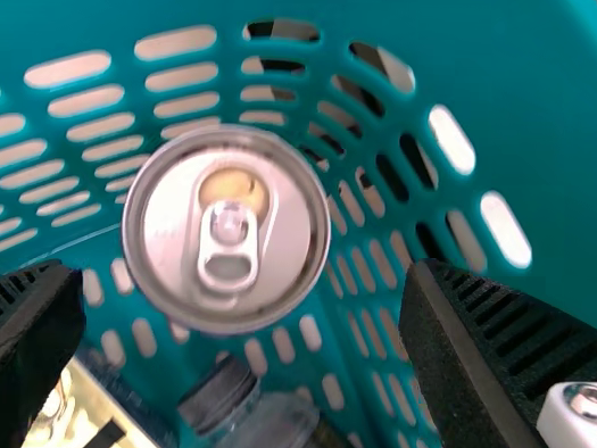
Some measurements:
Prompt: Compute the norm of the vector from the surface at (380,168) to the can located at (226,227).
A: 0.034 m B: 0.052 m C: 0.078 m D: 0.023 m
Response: C

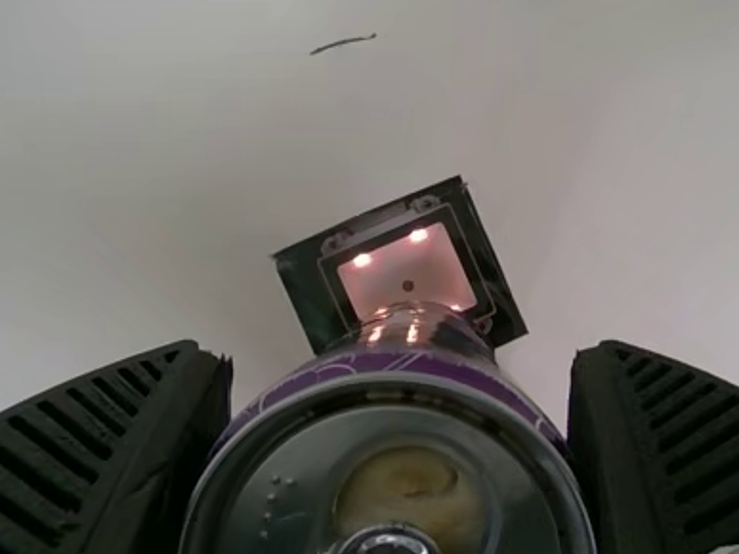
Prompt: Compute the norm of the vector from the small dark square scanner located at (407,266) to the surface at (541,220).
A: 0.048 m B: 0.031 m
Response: A

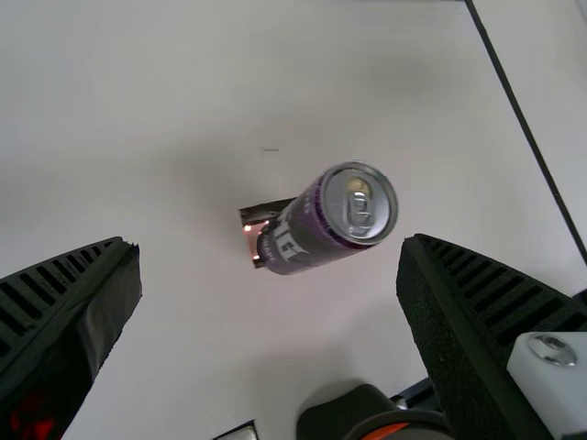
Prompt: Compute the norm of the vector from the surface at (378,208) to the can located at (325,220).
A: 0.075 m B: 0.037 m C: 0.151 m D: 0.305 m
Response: B

